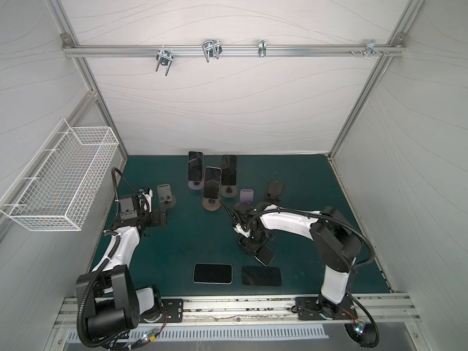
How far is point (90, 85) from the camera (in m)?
0.920
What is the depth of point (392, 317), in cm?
74.9
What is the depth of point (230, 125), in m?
1.140
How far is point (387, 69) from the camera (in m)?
0.883
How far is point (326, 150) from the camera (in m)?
1.264
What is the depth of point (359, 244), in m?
0.518
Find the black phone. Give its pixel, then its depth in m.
(252, 275), 0.823 m
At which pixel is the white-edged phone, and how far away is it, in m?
(207, 273), 0.825 m
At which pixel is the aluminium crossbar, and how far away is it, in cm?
(69, 51), 79.2 cm
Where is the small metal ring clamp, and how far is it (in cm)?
(262, 49), 80.4 cm
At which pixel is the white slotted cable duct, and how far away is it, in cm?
(158, 335), 70.4 cm
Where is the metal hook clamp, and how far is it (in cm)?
(212, 48), 79.3 cm
